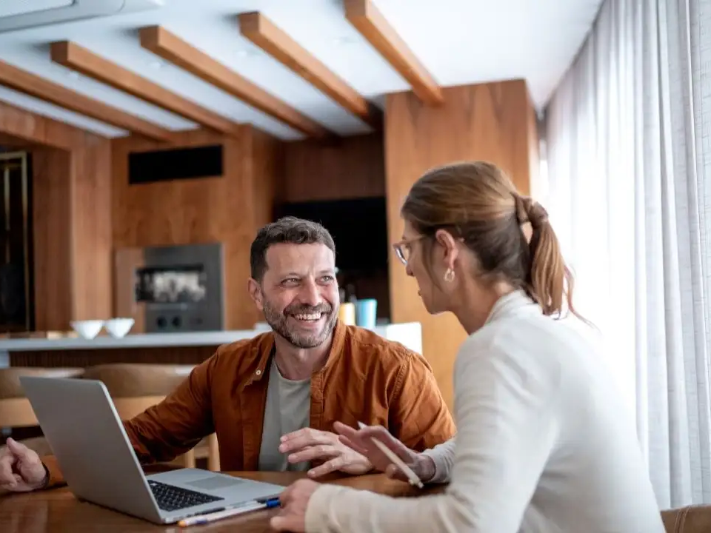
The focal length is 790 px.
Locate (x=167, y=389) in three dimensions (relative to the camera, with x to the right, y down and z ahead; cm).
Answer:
(-77, 50, 323)

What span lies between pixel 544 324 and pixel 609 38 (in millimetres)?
3004

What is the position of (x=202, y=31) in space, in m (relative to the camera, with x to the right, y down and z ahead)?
(-0.79, -1.21, 4.10)

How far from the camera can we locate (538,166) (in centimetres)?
573

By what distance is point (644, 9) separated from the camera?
2842 millimetres

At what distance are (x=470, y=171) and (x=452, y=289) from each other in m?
0.19

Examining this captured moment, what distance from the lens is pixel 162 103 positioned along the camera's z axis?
5111 mm

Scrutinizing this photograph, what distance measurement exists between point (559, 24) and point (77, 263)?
390cm

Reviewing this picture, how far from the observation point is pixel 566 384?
1.06 metres

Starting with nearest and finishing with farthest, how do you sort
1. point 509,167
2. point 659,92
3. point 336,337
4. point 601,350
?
point 601,350 < point 336,337 < point 659,92 < point 509,167

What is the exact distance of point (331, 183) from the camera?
22.0 ft

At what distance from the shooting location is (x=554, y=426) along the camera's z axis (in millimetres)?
1051

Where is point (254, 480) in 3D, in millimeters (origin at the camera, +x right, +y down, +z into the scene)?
(-187, 396, 1465)

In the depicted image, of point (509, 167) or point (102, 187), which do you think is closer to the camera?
point (509, 167)

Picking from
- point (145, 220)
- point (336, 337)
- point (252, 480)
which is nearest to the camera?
point (252, 480)

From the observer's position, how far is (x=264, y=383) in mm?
1915

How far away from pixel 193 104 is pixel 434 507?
15.9 feet

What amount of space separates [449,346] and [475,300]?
4058 millimetres

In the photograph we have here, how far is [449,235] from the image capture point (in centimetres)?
122

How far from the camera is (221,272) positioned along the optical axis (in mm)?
6037

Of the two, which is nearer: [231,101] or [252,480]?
[252,480]

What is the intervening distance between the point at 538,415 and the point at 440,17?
335 centimetres
